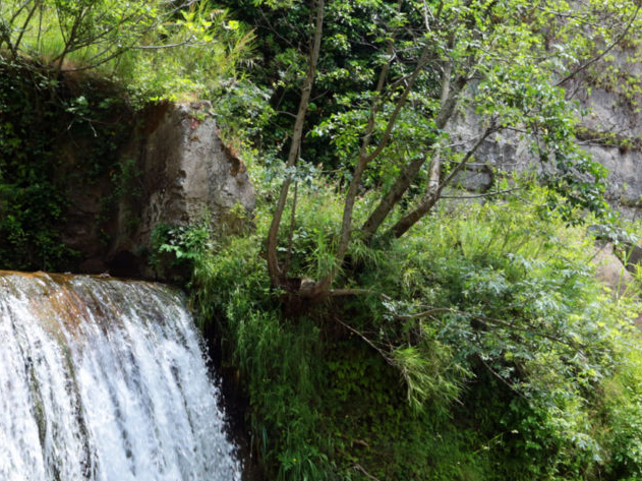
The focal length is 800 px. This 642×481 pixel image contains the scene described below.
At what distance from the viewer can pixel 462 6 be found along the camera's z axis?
671 cm

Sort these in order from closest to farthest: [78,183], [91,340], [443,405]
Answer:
[91,340], [443,405], [78,183]

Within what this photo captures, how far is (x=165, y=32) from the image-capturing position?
9.02 metres

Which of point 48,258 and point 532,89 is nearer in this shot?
point 532,89

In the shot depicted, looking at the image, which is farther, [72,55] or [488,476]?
[72,55]

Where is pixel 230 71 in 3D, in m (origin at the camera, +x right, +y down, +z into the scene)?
(-1.07, -2.02, 9.73)

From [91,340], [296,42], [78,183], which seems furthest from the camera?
[296,42]

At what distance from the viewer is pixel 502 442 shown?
7.55 meters

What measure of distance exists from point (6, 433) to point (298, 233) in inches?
130

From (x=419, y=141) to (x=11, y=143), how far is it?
424 cm

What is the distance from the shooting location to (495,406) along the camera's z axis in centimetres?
774

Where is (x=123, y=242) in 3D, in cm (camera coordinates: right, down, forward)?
(-201, 2, 839)

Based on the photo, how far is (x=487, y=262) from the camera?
7991 mm

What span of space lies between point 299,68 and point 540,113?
4197 millimetres

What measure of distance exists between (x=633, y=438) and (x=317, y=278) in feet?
12.4

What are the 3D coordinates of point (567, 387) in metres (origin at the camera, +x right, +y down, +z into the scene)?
(2.41, 1.44, 7.70)

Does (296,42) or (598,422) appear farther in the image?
(296,42)

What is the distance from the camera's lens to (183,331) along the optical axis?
7133 millimetres

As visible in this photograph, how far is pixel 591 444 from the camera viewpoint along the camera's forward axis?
7.46 m

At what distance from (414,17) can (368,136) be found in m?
1.67

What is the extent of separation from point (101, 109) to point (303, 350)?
143 inches

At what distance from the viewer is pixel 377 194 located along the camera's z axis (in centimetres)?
872

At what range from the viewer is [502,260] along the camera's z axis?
8.03 meters
